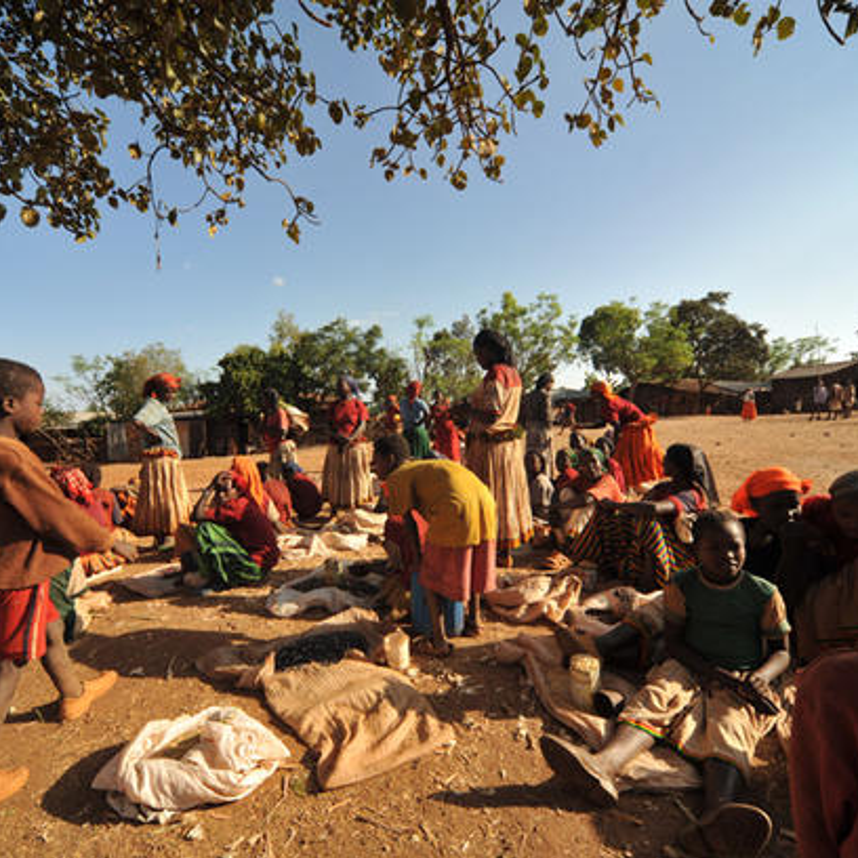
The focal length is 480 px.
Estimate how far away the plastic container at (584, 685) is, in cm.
289.6
